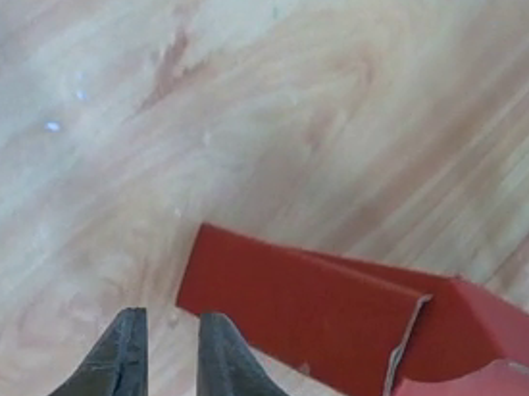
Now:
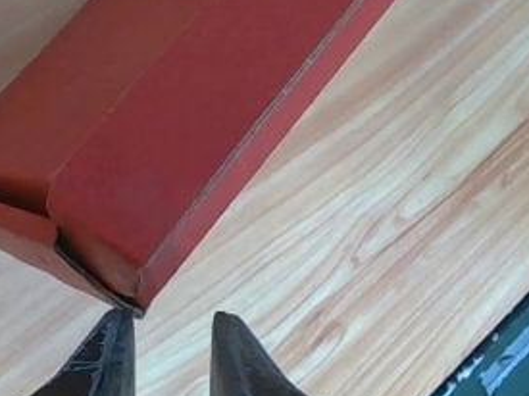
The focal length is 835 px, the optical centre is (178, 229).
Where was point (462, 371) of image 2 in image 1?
out of view
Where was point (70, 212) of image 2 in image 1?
moved
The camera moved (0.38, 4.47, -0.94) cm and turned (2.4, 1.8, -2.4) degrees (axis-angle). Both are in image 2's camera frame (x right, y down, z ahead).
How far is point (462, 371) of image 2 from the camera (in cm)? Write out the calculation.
Match in image 1: out of view, so can't triangulate
Depth by eye ≈ 33.5 cm
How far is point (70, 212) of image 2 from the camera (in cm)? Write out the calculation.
Match in image 1: it moved, so can't triangulate
Depth by eye ≈ 13.5 cm
